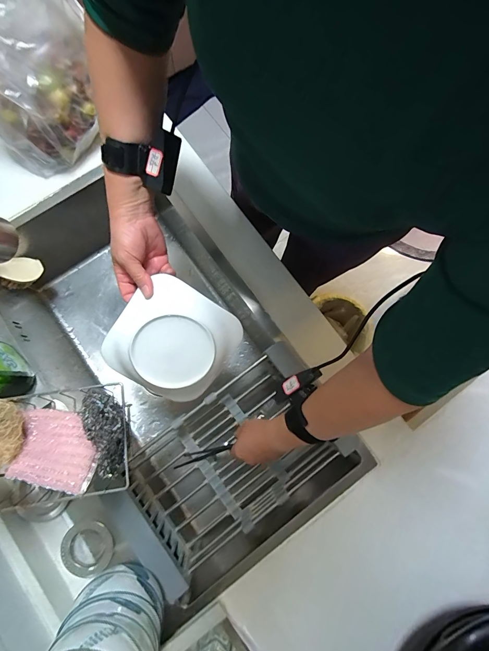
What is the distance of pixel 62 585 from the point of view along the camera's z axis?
47.2cm

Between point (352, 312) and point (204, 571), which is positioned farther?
point (352, 312)

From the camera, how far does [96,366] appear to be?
0.737 meters

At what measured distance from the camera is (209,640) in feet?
1.438

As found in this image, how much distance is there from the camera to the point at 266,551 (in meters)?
0.491

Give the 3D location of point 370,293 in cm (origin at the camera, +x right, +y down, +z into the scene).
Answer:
(57.4, -14.6, 144.5)

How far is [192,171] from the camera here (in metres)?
0.561

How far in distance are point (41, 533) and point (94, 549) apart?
0.087m

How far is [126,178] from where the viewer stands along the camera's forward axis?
0.406 metres

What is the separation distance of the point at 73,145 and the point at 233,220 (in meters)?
0.308

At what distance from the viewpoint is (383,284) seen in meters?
1.432

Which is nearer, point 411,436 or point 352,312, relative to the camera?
point 411,436

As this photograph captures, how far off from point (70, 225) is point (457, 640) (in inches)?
35.13

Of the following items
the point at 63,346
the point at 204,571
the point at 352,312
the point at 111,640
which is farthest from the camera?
the point at 352,312

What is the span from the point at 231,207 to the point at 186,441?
0.439 metres

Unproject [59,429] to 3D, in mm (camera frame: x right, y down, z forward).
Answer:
(-201, 113, 344)

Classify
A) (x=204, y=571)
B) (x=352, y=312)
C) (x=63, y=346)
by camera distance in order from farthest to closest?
1. (x=352, y=312)
2. (x=63, y=346)
3. (x=204, y=571)

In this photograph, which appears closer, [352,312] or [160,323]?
[160,323]

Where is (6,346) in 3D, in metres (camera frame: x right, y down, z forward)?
(-0.374, 0.033, 0.498)

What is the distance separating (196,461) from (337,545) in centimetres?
26.4

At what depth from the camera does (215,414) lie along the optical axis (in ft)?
1.974

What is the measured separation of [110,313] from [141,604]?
55.4 centimetres

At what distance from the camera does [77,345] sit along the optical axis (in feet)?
2.390
